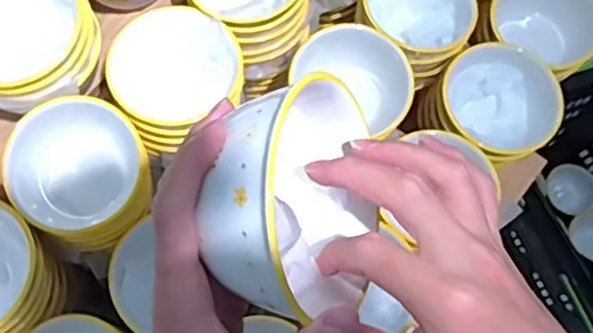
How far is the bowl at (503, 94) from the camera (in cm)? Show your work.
Opposite edges: (442, 101), (563, 101)
Physical size ≈ 12.5 cm
Apparent size = 563 − 442 = 121 px
Focal length ≈ 670 px
Distance = focal length × physical size / apparent size = 670 × 12.5 / 121 = 69.2 cm
